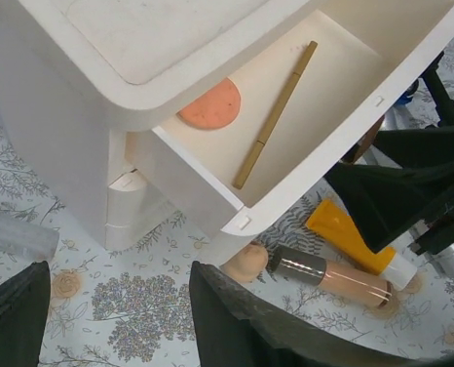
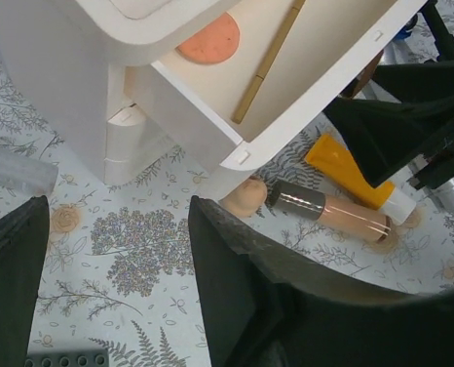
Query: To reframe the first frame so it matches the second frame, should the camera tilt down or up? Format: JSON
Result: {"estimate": "down"}
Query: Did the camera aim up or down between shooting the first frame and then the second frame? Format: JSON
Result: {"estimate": "down"}
